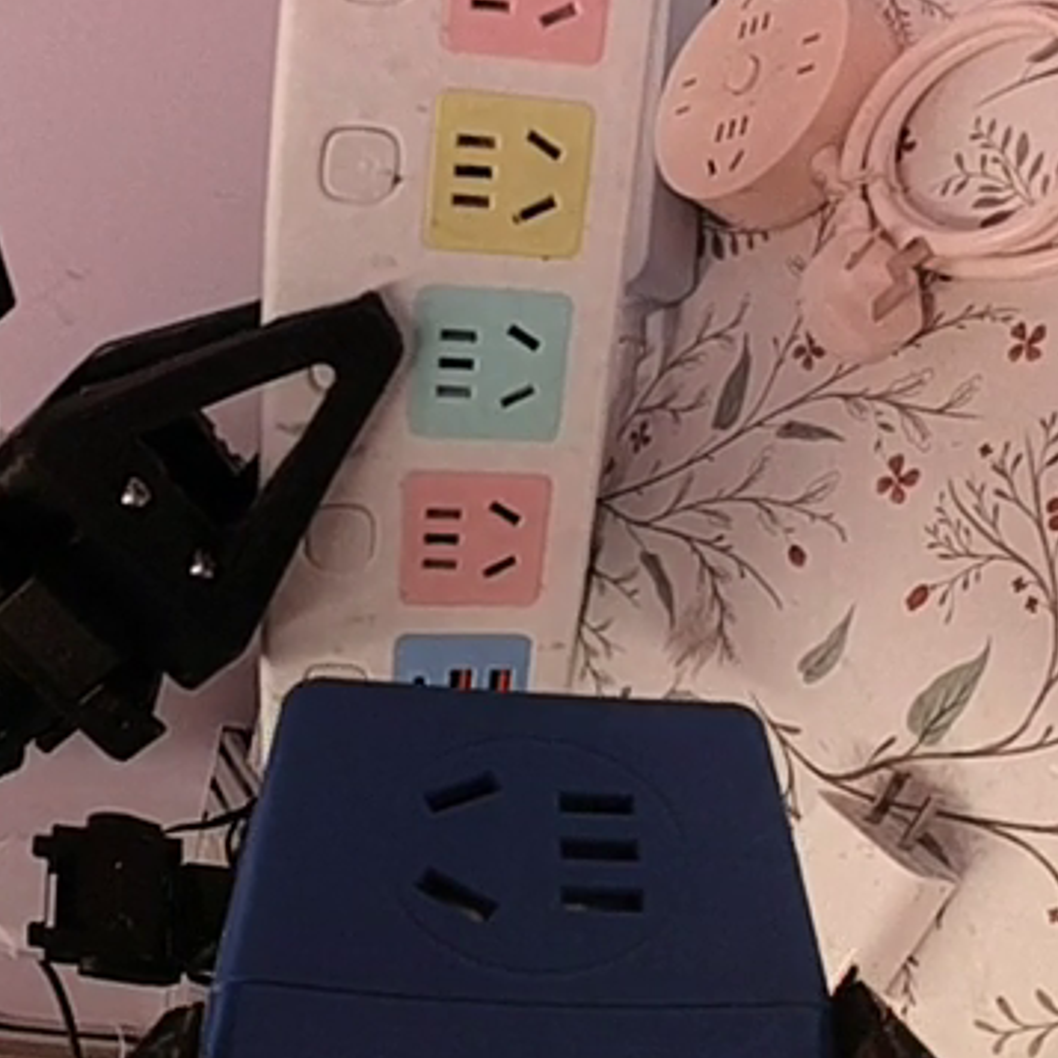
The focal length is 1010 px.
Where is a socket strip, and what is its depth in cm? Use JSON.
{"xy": [469, 63], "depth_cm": 18.8}
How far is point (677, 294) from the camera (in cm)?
37.9
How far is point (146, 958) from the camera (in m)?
0.47
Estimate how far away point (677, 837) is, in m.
0.10
